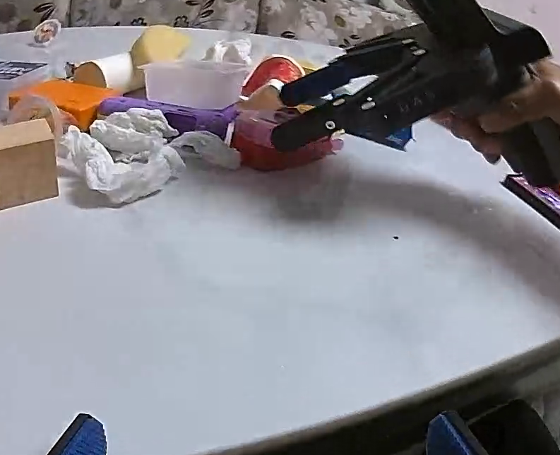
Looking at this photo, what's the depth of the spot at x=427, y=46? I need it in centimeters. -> 23.2
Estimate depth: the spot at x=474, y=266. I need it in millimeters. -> 247
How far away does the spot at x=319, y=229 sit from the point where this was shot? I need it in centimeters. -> 24.1
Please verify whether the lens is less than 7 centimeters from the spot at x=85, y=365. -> No
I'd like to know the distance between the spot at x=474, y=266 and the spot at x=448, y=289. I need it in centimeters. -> 4.0
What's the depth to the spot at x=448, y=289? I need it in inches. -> 8.7
